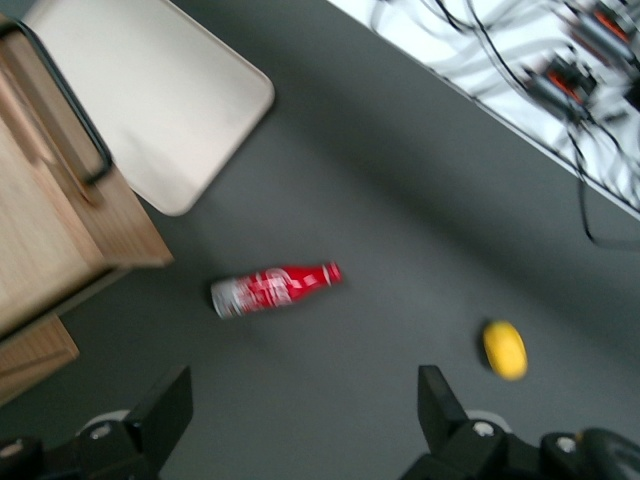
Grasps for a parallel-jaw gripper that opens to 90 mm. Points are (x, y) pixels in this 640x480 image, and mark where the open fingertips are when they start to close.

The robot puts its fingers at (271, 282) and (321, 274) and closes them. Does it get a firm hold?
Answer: No

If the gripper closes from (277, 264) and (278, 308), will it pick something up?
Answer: Yes

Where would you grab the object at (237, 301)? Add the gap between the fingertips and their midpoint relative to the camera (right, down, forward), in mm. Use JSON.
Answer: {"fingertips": [[272, 262], [283, 309]], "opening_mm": 74, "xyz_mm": [-72, 71, 598]}

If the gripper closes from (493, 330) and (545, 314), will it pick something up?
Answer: No

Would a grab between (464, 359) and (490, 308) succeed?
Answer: No

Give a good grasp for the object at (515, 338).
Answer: [[487, 372], [516, 323]]

